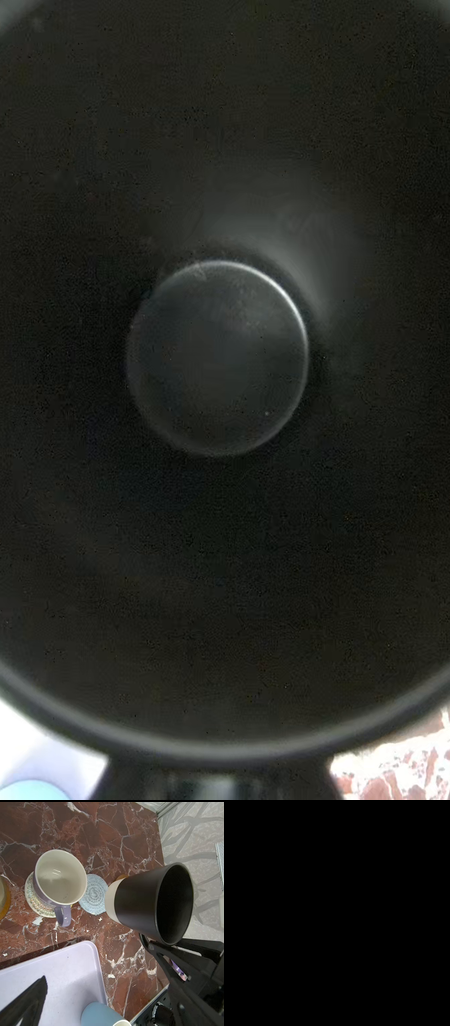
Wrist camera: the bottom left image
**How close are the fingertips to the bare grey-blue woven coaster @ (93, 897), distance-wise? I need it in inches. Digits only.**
10.5

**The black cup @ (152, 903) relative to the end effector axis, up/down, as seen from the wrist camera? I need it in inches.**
1.6 up

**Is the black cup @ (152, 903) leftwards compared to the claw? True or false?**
false

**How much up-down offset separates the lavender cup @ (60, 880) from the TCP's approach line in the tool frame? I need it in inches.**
0.9 up

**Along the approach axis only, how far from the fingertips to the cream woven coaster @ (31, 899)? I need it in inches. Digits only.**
7.1

